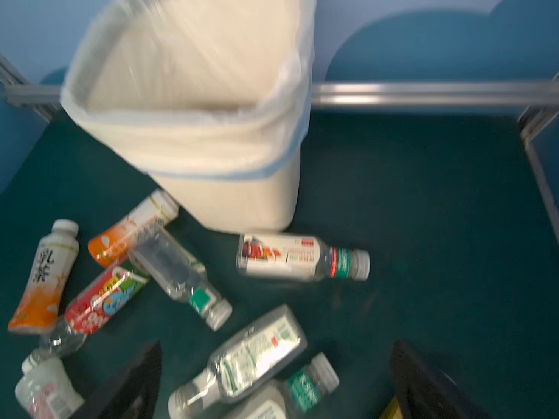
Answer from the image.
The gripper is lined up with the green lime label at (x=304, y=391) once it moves 4.3 centimetres right and 25.0 centimetres down.
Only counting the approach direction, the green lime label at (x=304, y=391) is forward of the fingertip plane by 12.8 centimetres.
